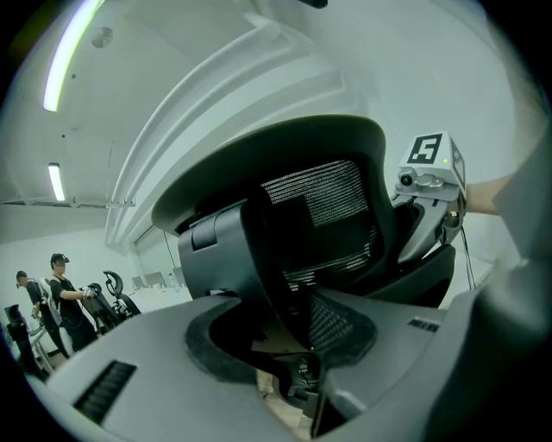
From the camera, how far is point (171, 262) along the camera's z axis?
1.640m

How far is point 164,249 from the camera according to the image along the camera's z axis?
5.522ft

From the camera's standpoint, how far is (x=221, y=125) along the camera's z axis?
2.745 ft

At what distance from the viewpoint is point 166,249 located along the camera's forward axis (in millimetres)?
1666

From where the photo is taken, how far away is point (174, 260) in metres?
1.606

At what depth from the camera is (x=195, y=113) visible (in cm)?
64.1

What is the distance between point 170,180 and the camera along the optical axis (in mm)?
1185

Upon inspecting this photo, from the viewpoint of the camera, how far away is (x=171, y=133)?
696 mm

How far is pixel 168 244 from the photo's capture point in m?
1.638
